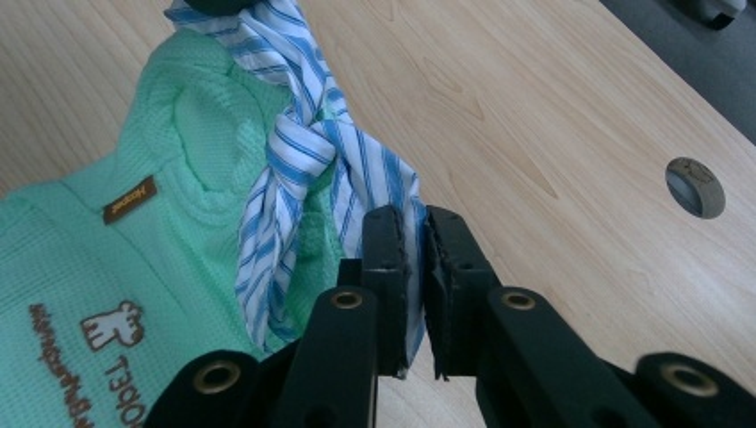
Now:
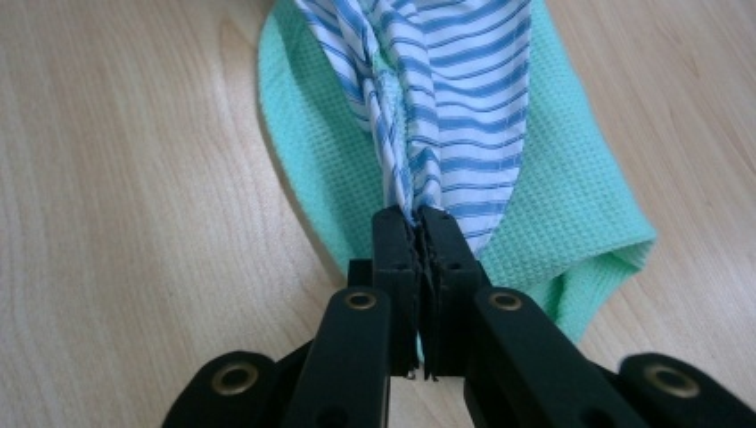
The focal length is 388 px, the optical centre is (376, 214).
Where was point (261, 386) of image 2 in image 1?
on the gripper
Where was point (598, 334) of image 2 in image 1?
out of view
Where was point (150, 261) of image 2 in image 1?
out of view
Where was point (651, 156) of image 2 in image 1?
hidden
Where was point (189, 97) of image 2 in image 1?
out of view
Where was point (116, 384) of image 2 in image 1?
out of view
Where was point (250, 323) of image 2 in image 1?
out of view
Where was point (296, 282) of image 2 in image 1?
out of view
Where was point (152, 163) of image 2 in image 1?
out of view
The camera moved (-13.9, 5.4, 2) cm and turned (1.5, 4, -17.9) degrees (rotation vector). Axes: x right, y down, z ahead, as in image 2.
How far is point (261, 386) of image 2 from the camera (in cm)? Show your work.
In image 1: it moves with the camera, so can't triangulate
Depth ≈ 5.6 cm
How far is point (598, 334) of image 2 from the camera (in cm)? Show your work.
In image 1: out of view, so can't triangulate
Depth ≈ 15.5 cm
